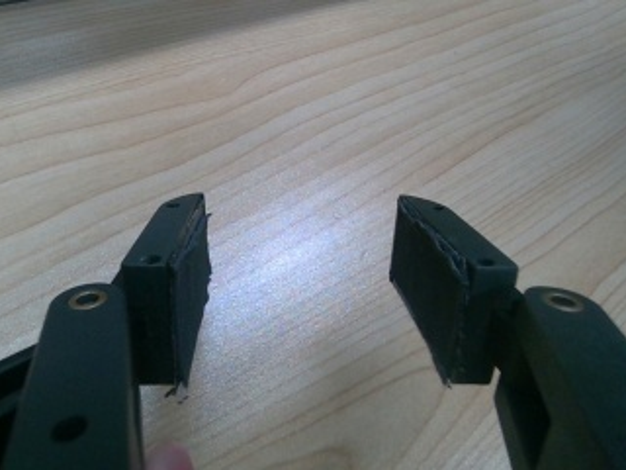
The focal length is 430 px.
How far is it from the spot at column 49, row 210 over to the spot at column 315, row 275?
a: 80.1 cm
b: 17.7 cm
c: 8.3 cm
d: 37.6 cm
c

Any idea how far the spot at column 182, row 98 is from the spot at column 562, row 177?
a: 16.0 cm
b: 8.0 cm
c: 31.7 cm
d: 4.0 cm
a

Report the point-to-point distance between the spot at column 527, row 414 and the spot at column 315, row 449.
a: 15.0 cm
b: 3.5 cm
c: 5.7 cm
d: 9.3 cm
c

